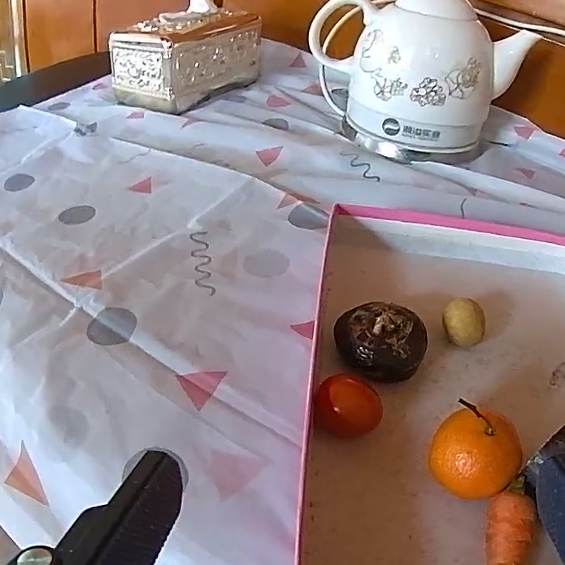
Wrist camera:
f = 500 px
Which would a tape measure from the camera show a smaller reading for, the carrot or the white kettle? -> the carrot
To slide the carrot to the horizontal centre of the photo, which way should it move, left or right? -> left
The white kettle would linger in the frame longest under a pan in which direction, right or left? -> right
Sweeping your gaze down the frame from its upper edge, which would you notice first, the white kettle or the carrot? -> the white kettle
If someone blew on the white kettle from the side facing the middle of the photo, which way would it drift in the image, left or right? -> right
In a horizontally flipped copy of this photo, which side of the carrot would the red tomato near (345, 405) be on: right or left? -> right
